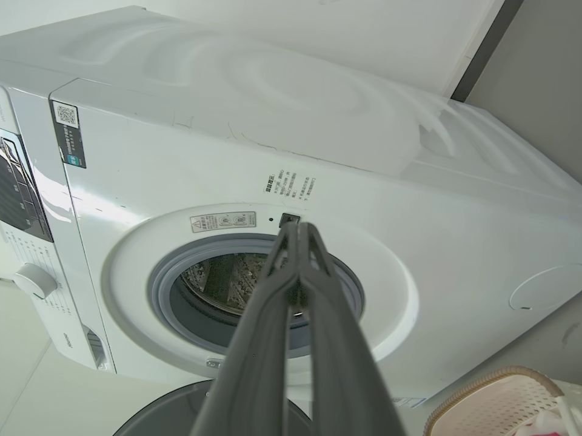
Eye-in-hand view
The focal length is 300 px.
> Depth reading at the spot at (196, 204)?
32.6 centimeters.
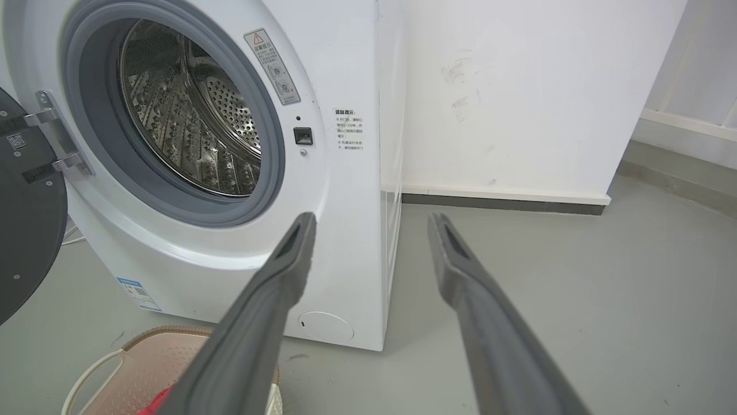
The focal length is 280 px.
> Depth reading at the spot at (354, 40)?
27.1 centimeters.
